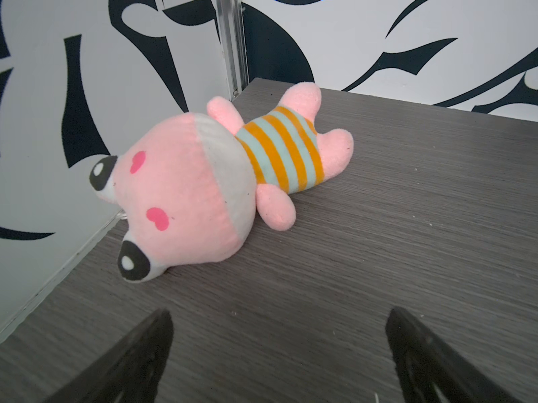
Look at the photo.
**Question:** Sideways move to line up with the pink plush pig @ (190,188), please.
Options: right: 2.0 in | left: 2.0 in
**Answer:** left: 2.0 in

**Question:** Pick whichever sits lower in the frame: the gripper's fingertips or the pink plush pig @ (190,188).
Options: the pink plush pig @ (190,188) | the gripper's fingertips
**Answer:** the gripper's fingertips

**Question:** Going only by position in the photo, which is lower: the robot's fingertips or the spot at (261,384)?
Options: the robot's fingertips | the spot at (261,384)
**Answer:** the spot at (261,384)

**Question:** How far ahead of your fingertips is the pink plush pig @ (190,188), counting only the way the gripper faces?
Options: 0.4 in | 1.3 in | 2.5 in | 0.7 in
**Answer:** 2.5 in

